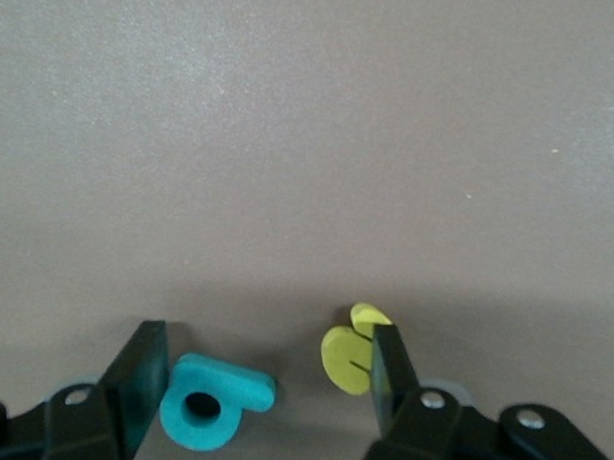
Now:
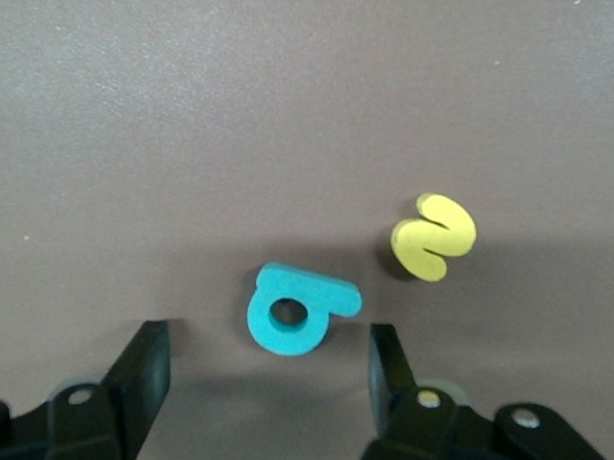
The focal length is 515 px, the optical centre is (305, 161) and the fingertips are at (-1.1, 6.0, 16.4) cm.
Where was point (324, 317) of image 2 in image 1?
[237, 413]
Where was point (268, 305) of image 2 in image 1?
[181, 399]
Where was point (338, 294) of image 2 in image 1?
[253, 390]
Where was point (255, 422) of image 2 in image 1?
out of view
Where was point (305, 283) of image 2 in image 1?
[220, 377]
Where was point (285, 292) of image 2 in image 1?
[199, 386]
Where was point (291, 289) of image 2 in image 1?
[205, 384]
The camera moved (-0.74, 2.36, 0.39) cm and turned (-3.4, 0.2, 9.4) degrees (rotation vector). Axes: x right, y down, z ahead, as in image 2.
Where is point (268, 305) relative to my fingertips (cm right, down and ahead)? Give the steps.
Same point in image 1: (181, 399)
Lens distortion: small
With the camera's turn undone = (181, 399) rotated by (3.4, -0.2, -9.4) degrees = (219, 380)
Shift in y = 380 − 305 = 75 px
Pixels from centre = 380 − 161 = 219 px
Depth = (focal length × move down − pixels from centre × move ahead) ÷ shift = (515 × 2.36 − 219 × 0.39) ÷ 75 = (1215.4 − 85.41) ÷ 75 = 1129.99 ÷ 75 = 15.1 cm
Right of the camera = (x − centre x) × depth ÷ focal length = (268 − 305) × 15.1 ÷ 515 = -1.1 cm
Down from the camera = (y − centre y) × depth ÷ focal length = (305 − 161) × 15.1 ÷ 515 = 4.2 cm
From the fingertips = (right, down, depth) − fingertips = (-1.1, 4.2, 15.1) − (-1.1, 6.0, 16.4) = (0.0, -1.8, -1.3) cm
Between the fingers? no
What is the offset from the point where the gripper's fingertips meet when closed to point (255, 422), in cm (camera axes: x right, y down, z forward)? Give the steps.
Same point in image 1: out of view, so can't triangulate
Depth ≈ 15.9 cm
Right of the camera = (x − centre x) × depth ÷ focal length = (255 − 305) × 15.9 ÷ 515 = -1.5 cm
Down from the camera = (y − centre y) × depth ÷ focal length = (422 − 161) × 15.9 ÷ 515 = 8.1 cm
From the fingertips = (right, down, depth) − fingertips = (-1.5, 8.1, 15.9) − (-1.1, 6.0, 16.4) = (-0.4, 2.1, -0.5) cm
Between the fingers? no
